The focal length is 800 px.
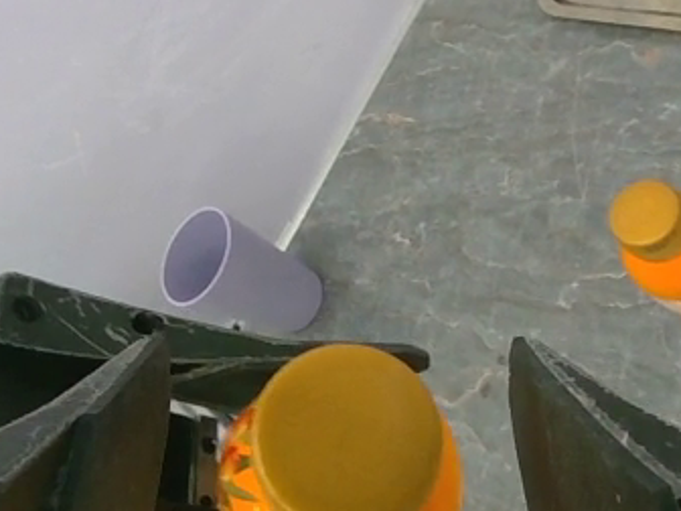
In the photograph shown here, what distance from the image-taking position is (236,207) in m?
0.825

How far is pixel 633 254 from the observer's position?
0.437 metres

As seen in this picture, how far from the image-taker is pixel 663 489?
0.080 meters

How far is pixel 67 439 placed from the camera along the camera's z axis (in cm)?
9.8

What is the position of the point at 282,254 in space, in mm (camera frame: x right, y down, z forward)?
(-51, -1, 705)

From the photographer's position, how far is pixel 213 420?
0.276 metres

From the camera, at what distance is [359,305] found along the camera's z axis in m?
0.697

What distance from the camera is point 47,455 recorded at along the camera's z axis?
0.092 m

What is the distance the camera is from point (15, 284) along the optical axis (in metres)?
0.216

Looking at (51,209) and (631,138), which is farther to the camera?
(51,209)

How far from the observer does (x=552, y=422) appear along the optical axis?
4.63 inches

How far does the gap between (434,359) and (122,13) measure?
1.303 ft

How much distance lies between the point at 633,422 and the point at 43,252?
693mm

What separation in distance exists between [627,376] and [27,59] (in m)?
0.524

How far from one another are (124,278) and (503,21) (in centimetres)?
43.2

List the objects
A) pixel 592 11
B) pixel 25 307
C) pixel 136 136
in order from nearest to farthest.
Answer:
pixel 25 307 < pixel 592 11 < pixel 136 136

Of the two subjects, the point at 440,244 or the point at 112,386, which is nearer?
the point at 112,386

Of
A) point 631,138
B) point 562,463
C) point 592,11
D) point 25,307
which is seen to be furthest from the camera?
point 592,11

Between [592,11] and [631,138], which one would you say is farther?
[592,11]

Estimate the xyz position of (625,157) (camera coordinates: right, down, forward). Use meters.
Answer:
(0.207, -0.072, 0.572)

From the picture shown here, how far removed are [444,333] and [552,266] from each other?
0.101 meters

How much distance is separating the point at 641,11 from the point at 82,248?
1.722 feet

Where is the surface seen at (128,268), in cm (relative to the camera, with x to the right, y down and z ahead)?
(-20.7, 1.3, 77.8)
